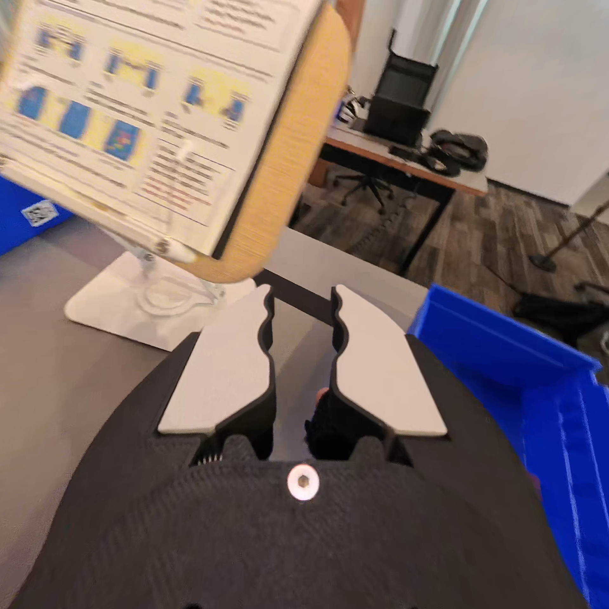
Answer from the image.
Question: How far away from the viewer does the spot at (190,85) sit?
(A) 0.22m
(B) 0.43m
(C) 0.83m
(D) 1.63m
Answer: A

Question: The spot at (422,267) — depth?
(A) 0.61m
(B) 1.16m
(C) 0.32m
(D) 2.18m
Answer: D

Question: The spot at (493,47) — depth?
(A) 4.29m
(B) 2.83m
Answer: B

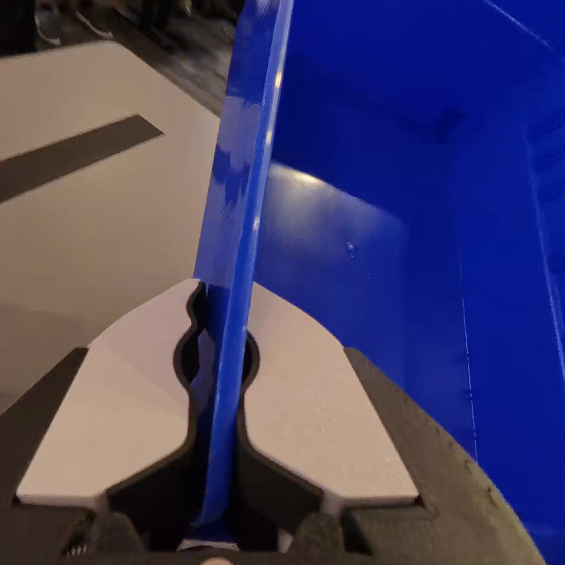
Question: How far away from the viewer does the spot at (484,72) sit?
(A) 0.14m
(B) 0.30m
Answer: B

Question: The spot at (372,444) — depth?
(A) 0.14m
(B) 0.07m
Answer: B

Question: The spot at (490,207) — depth?
(A) 1.01m
(B) 0.54m
(C) 1.90m
(D) 0.29m
Answer: D

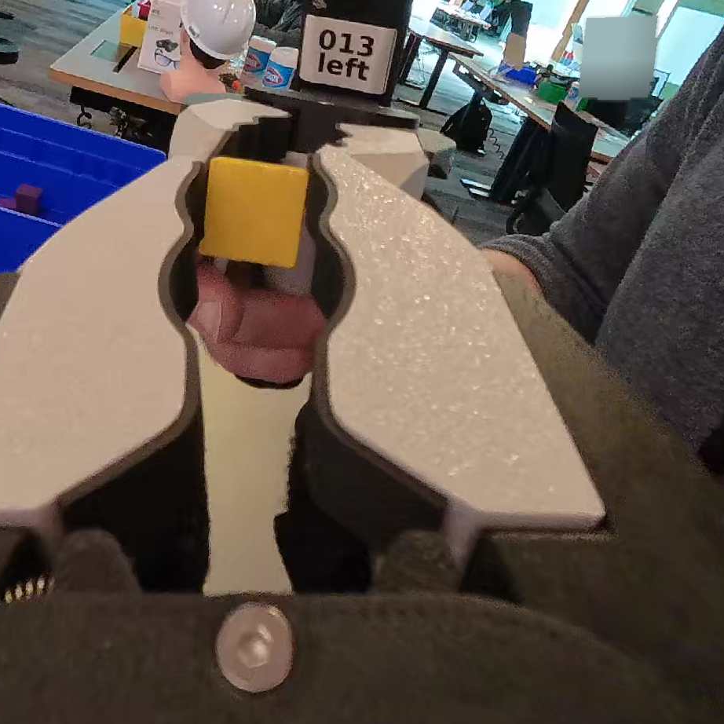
Question: How far away from the viewer does the spot at (571,473) sit?
(A) 0.08m
(B) 0.05m
(C) 0.12m
Answer: A

Question: The spot at (329,211) — depth?
(A) 0.06m
(B) 0.10m
(C) 0.03m
(D) 0.02m
Answer: B

Question: The spot at (313,115) — depth?
(A) 0.33m
(B) 0.22m
Answer: B

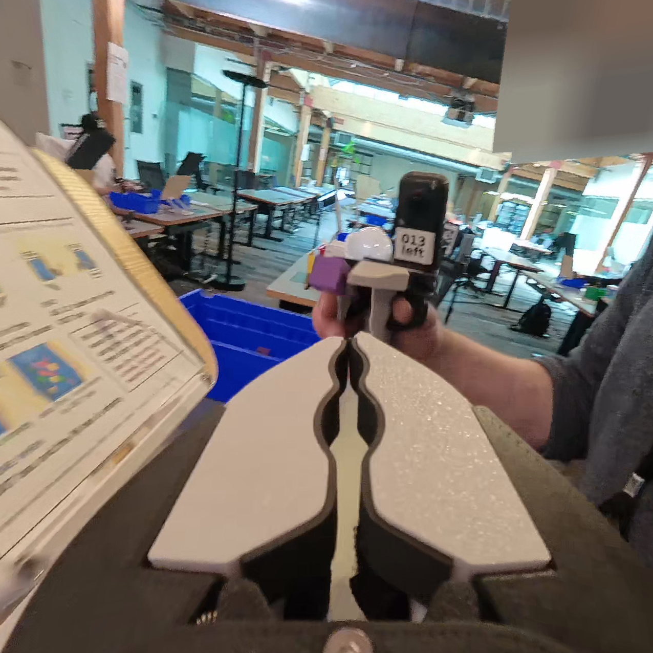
Question: How far away from the viewer does the spot at (445,64) sit?
(A) 3.92m
(B) 2.38m
Answer: A

Question: The spot at (87,419) — depth?
(A) 0.14m
(B) 0.25m
(C) 0.46m
Answer: B

Question: The spot at (467,59) — depth?
(A) 1.87m
(B) 8.05m
(C) 3.88m
(D) 16.70m
Answer: C

